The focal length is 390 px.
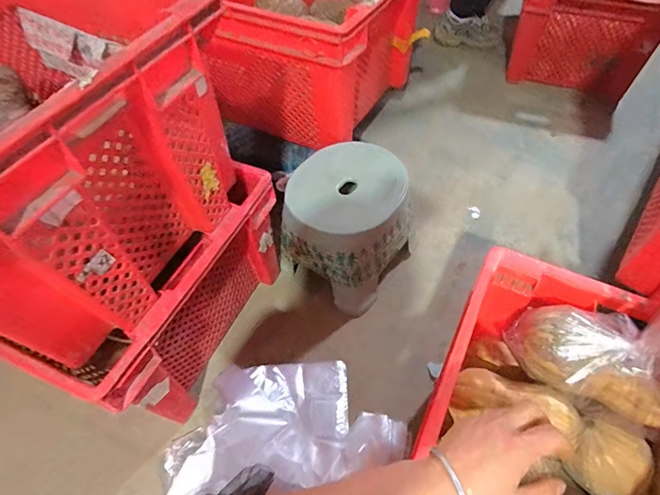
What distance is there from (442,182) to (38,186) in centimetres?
91.9

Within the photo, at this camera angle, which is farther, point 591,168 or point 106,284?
point 591,168

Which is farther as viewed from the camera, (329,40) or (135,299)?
(329,40)

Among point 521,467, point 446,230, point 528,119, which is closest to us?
point 521,467

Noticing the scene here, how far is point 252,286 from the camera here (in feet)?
3.019

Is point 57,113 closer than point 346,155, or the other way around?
point 57,113

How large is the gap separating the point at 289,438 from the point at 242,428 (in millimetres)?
87

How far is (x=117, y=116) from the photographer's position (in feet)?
1.450

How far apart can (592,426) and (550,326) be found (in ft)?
0.453

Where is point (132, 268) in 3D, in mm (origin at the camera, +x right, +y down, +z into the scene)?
(-244, 26, 511)

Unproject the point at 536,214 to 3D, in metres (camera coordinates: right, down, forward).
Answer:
(0.548, -0.088, 1.004)

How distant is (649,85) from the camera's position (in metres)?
1.239

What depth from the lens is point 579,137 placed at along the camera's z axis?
1.211 metres

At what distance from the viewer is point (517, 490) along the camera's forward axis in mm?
297

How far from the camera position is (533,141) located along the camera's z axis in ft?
3.869

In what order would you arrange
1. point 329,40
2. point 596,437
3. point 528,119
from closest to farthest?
point 596,437, point 329,40, point 528,119

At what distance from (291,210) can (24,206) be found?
1.511ft

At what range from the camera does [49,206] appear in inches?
14.48

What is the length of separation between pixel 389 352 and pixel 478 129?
0.784m

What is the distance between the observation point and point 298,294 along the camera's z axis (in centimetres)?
90.1

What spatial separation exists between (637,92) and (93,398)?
1.695m

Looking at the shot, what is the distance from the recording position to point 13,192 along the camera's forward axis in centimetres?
34.0

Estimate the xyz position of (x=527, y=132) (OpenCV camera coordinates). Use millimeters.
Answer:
(630, -365, 1209)
